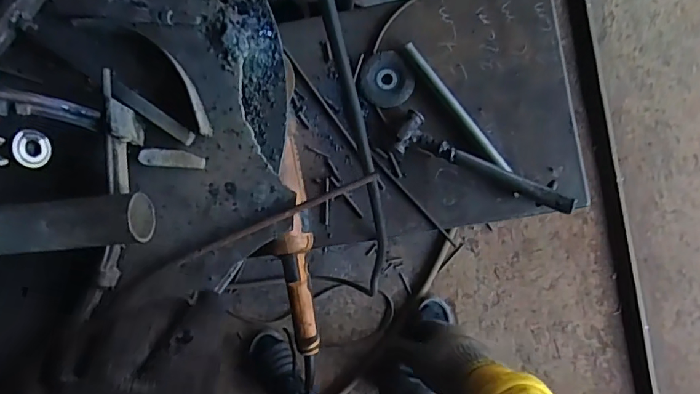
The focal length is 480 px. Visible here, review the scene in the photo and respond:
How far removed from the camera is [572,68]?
1.141m

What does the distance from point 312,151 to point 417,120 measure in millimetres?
148

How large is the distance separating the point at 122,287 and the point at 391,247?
0.853 m

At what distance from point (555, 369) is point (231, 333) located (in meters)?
0.773

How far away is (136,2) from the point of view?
0.358 meters

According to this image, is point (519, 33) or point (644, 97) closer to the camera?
point (519, 33)

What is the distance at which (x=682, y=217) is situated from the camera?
3.652 feet

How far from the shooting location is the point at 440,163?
64.1 cm

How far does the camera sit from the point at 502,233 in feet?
3.721

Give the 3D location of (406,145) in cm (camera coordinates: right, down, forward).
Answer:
(7.4, -6.7, 62.5)

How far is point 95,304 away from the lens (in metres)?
0.338

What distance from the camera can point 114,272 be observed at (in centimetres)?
33.3

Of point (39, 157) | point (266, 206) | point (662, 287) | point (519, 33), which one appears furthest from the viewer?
point (662, 287)

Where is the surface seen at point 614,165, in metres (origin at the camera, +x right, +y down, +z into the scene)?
(0.606, -0.073, 1.100)

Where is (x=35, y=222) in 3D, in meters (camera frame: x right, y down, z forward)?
(-0.196, 0.016, 0.299)

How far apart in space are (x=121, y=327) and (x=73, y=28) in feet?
0.752

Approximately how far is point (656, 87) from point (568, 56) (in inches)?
8.68

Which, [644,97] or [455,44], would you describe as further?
[644,97]

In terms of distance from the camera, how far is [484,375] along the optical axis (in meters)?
0.442

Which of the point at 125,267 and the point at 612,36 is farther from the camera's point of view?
the point at 612,36

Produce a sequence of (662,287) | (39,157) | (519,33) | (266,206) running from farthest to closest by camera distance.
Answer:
(662,287), (519,33), (266,206), (39,157)

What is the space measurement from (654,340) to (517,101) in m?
0.786

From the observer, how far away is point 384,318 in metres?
1.143
